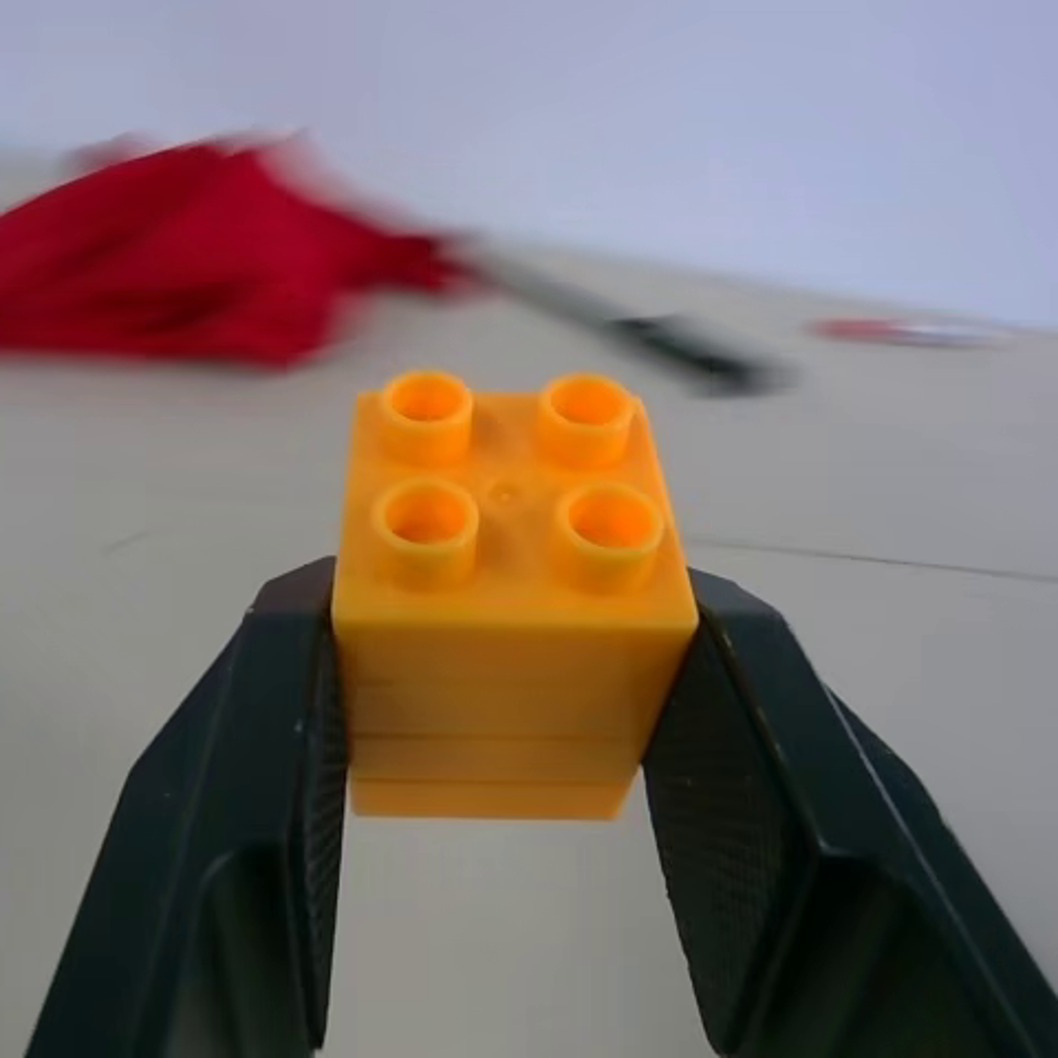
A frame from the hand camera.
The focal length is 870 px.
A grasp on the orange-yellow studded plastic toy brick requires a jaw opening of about 31 millimeters.
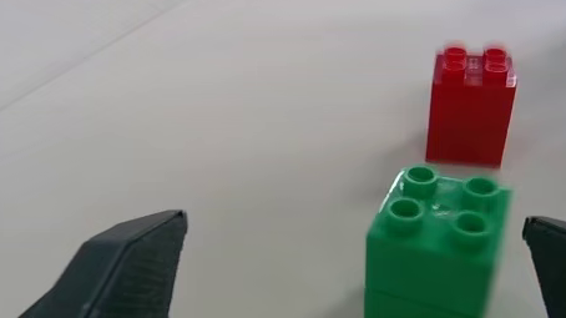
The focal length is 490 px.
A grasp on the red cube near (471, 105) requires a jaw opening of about 32 millimeters.
